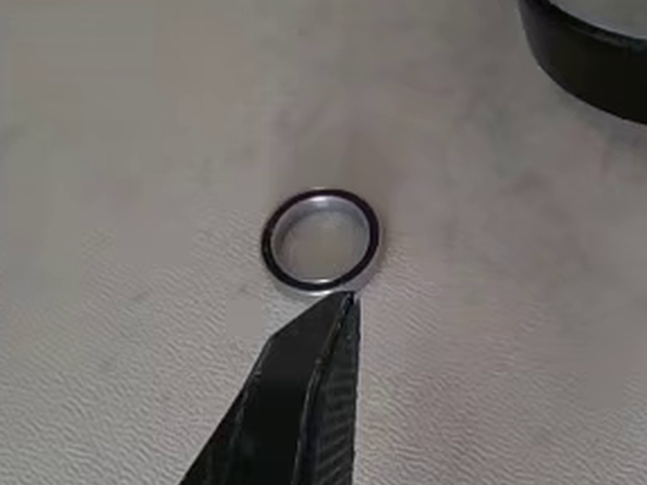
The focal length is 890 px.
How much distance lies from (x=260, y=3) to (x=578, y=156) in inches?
2.87

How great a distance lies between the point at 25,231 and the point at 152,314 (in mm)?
30

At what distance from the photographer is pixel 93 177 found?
6.58 inches

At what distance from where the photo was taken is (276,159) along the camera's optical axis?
16.2cm

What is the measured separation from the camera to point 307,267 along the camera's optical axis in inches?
5.92

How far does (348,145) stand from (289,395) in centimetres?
8.9

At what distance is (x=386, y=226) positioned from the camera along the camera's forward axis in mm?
152

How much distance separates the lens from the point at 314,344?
8.6 centimetres

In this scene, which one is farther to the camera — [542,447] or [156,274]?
[156,274]

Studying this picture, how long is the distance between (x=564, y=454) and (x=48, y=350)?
0.084 metres

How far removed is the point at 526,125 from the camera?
157 millimetres

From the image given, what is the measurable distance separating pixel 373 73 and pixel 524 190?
0.126ft

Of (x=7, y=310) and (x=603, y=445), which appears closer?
(x=603, y=445)

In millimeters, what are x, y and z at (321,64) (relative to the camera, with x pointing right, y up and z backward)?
(0, 34, -171)

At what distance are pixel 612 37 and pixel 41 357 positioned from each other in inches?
4.06

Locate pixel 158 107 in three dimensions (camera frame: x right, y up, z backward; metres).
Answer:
(-0.030, 0.026, -0.173)

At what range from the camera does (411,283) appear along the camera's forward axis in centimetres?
14.6

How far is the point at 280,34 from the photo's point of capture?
177 millimetres

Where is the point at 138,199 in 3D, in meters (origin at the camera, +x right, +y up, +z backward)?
(-0.032, 0.008, -0.163)

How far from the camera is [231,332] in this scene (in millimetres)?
148
